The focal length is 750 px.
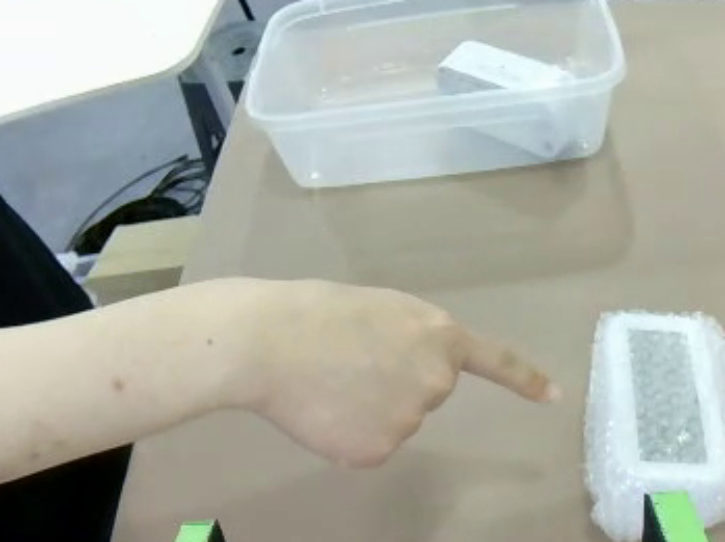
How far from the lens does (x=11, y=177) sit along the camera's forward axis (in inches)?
100.42

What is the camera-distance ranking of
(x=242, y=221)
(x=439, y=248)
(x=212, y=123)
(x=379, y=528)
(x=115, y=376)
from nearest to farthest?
(x=115, y=376), (x=379, y=528), (x=439, y=248), (x=242, y=221), (x=212, y=123)

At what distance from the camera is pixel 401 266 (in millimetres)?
629

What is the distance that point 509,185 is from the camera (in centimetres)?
66.5

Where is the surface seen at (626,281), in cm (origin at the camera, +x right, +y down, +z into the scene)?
(20.7, 0.7, 57.0)

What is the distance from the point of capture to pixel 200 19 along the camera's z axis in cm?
103.8

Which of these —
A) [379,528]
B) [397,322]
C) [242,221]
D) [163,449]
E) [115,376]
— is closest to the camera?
[115,376]

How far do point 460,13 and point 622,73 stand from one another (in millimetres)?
222

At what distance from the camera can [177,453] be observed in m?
0.553

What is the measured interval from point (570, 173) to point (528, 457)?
0.284 m

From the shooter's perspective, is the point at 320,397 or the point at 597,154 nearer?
the point at 320,397

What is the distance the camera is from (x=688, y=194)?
0.616m

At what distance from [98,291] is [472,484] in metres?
1.437

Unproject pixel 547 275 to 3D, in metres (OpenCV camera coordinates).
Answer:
(0.147, 0.003, 0.591)

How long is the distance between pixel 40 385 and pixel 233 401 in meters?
0.090

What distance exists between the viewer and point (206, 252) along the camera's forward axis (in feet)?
2.266

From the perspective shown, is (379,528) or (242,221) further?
(242,221)

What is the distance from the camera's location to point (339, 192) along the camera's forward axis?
0.704 m

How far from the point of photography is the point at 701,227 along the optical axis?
1.932 ft

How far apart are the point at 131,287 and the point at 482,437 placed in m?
1.366

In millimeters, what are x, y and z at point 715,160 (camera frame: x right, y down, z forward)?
(321, -105, 637)

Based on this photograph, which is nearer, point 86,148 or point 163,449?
point 163,449

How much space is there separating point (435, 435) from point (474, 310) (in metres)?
0.112
